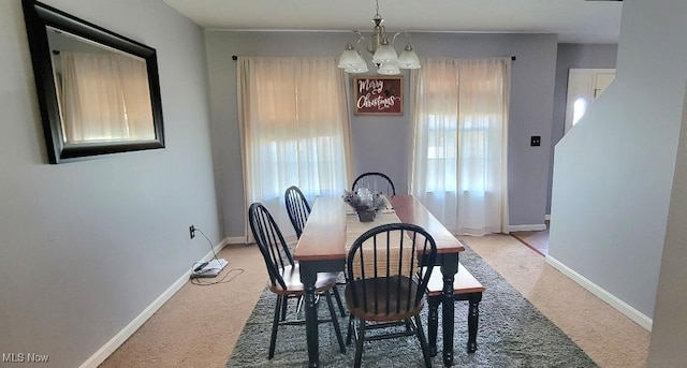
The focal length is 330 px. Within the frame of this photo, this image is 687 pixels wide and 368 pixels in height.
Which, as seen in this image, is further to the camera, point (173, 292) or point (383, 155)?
point (383, 155)

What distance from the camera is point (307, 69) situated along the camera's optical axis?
3525mm

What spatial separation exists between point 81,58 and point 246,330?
1.86 meters

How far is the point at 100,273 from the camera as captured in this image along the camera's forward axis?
1.93 meters

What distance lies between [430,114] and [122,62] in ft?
9.41

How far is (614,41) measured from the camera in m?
4.11

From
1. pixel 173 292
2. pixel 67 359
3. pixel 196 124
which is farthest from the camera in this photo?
pixel 196 124

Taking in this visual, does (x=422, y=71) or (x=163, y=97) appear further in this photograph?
(x=422, y=71)

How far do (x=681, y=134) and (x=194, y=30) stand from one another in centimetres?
359

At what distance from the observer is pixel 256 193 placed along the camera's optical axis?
3.72 m

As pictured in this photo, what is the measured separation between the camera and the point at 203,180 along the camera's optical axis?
337 centimetres

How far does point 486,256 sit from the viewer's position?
10.9 feet

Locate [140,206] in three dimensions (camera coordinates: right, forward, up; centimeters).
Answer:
(-141, 230, -16)

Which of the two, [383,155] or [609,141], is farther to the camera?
[383,155]

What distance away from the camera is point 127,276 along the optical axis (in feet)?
7.09

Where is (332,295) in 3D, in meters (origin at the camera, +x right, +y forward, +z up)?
(-0.09, 2.60, -0.87)

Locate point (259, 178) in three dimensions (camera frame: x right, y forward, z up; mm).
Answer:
(-935, 3689, 60)

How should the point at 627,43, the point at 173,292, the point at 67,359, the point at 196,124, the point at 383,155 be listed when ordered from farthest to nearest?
1. the point at 383,155
2. the point at 196,124
3. the point at 173,292
4. the point at 627,43
5. the point at 67,359

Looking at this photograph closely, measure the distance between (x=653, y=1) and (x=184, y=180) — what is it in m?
3.62

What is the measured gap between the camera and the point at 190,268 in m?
3.01

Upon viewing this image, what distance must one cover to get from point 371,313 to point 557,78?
421cm

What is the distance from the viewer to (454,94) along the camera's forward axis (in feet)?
12.1

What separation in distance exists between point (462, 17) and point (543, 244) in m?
2.53
